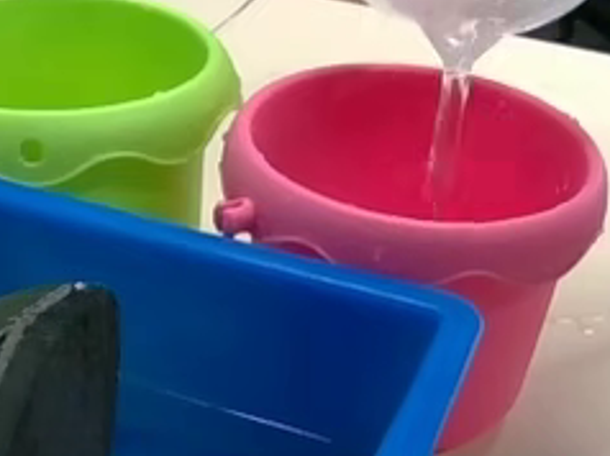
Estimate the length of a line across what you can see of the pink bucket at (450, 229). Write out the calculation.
Real size ≈ 11.9 cm
Edge pixels: (295, 76), (543, 321)
Size in the image = √((543 - 295)² + (321 - 76)²) = 349 px
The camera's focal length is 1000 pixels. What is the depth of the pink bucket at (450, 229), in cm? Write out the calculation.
Distance = focal length · real size / size in the image = 1000 · 11.9 / 349 = 34.1 cm
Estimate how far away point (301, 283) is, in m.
0.27
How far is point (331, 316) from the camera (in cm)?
26.8
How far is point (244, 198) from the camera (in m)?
0.29
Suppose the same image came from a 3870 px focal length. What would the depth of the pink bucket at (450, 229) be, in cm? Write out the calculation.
Distance = focal length · real size / size in the image = 3870 · 11.9 / 349 = 132.0 cm
